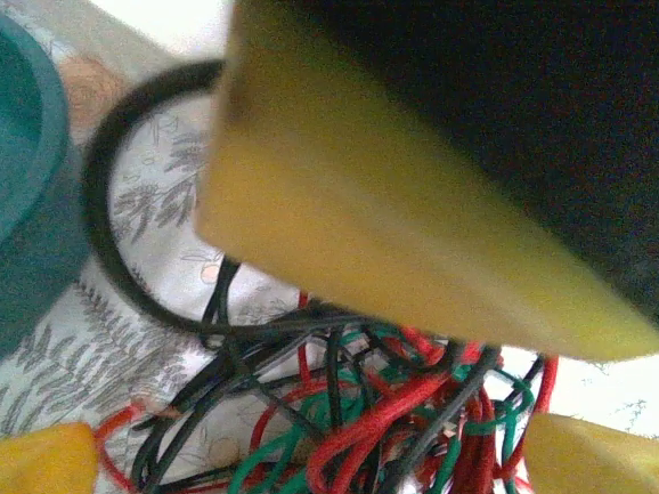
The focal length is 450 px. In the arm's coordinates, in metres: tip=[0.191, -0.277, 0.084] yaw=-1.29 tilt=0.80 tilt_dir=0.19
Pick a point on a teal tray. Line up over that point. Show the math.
Teal tray: pixel (8, 240)
Going straight down, the gripper lands at: (291, 436)
Offset right in the image ~ -0.072 m
Offset up in the image ~ 0.045 m
Image right, in the arm's axes = (cos(yaw), sin(yaw)) = (cos(-1.29), sin(-1.29)) = (0.277, -0.961)
Image up, in the arm's axes = (-sin(yaw), cos(yaw)) = (0.961, 0.277)
Move = offset right * image right + offset up * image up = -0.072 * (0.277, -0.961) + 0.045 * (0.961, 0.277) = (0.023, 0.082) m
Target = tip + move = (0.191, -0.277) + (0.023, 0.082) = (0.214, -0.195) m
Distance to move = sqrt(0.023**2 + 0.082**2) = 0.085 m
Lined up before moving (within 0.02 m)? 0.085 >= 0.02, so no
